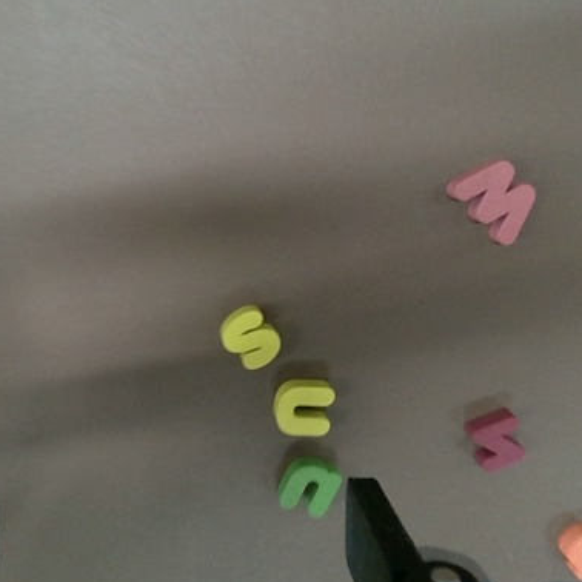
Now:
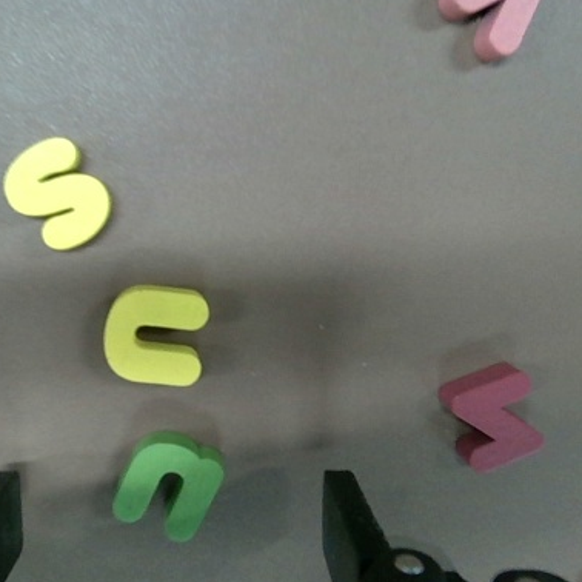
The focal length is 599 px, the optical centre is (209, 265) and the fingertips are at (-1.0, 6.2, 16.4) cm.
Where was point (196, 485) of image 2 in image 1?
[326, 487]
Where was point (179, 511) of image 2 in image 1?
[316, 501]
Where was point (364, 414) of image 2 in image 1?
[419, 441]
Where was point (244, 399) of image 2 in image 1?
[352, 437]
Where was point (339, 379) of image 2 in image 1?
[405, 423]
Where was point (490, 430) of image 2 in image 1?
[494, 448]
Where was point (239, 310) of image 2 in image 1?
[349, 389]
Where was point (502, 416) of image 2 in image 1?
[502, 440]
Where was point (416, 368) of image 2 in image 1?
[451, 413]
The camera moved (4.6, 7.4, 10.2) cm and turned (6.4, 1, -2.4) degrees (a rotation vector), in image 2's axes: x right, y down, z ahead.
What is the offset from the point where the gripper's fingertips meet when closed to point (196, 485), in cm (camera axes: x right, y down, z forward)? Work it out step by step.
In image 1: (326, 487)
Lens distortion: small
Without the rotation = (326, 487) rotated by (-6.4, -1, 2.4) degrees = (310, 571)
Disparity in x = 310 − 196 = 114 px
Pixels from centre = 310 − 209 = 101 px
Depth = (focal length × move right − pixels from centre × move ahead) ÷ disparity = (599 × 4.6 − 101 × 10.2) ÷ 114 = (2755.4 − 1030.2) ÷ 114 = 1725.2 ÷ 114 = 15.1 cm
Right of the camera = (x − centre x) × depth ÷ focal length = (196 − 209) × 15.1 ÷ 599 = -0.3 cm
Down from the camera = (y − centre y) × depth ÷ focal length = (485 − 265) × 15.1 ÷ 599 = 5.5 cm
Offset = (right, down, depth) − fingertips = (-0.3, 5.5, 15.1) − (-1.0, 6.2, 16.4) = (0.7, -0.7, -1.3) cm
Between the fingers? yes
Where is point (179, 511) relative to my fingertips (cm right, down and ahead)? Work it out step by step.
In image 1: (316, 501)
Lens distortion: small
Without the rotation = (316, 501) rotated by (-6.4, -1, 2.4) degrees = (299, 586)
Disparity in x = 299 − 179 = 120 px
Pixels from centre = 299 − 209 = 90 px
Depth = (focal length × move right − pixels from centre × move ahead) ÷ disparity = (599 × 4.6 − 90 × 10.2) ÷ 120 = (2755.4 − 918) ÷ 120 = 1837.4 ÷ 120 = 15.3 cm
Right of the camera = (x − centre x) × depth ÷ focal length = (179 − 209) × 15.3 ÷ 599 = -0.8 cm
Down from the camera = (y − centre y) × depth ÷ focal length = (511 − 265) × 15.3 ÷ 599 = 6.3 cm
Offset = (right, down, depth) − fingertips = (-0.8, 6.3, 15.3) − (-1.0, 6.2, 16.4) = (0.2, 0.1, -1.1) cm
Between the fingers? yes
